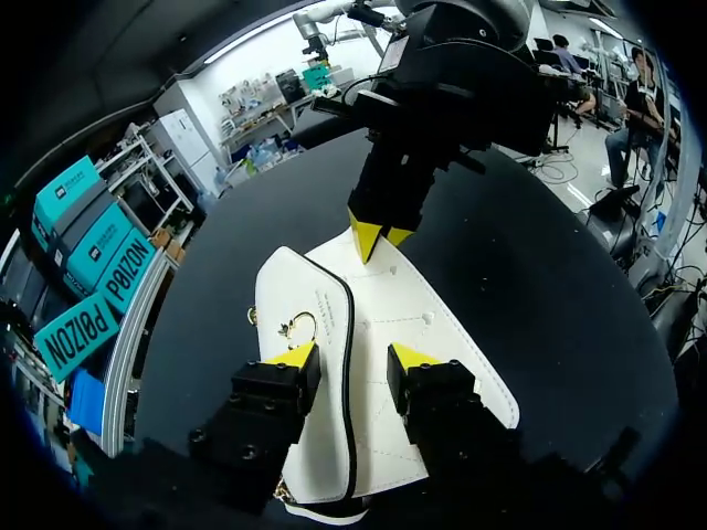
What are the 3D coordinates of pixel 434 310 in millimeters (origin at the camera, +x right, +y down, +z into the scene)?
(49, 29, 133)

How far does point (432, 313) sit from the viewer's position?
0.133 m

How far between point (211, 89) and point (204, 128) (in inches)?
36.57

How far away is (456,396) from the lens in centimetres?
7.0

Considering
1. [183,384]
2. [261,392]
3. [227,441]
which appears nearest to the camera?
[227,441]

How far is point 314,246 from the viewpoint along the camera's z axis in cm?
30.3

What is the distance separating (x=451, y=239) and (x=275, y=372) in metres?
0.210

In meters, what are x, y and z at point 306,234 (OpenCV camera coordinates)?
(-0.066, -0.041, 0.329)

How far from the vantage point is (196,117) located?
314.4cm

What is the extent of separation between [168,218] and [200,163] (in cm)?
122.4

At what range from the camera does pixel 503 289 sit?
17.1cm

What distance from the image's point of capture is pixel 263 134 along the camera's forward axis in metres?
3.890

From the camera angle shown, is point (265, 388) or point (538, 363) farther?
point (538, 363)

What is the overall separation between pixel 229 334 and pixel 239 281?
0.091m

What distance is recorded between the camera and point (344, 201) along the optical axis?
0.351 metres

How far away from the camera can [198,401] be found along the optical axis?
19.9 centimetres

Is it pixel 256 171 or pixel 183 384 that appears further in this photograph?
pixel 256 171

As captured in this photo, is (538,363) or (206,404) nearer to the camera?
(538,363)

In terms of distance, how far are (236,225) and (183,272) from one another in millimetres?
174

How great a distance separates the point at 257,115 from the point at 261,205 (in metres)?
4.749

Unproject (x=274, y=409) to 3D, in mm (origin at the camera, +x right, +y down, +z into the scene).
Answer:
(-27, 50, 65)

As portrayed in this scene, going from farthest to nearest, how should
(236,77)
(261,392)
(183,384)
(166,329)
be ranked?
(236,77) → (166,329) → (183,384) → (261,392)

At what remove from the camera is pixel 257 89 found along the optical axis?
11.262 ft
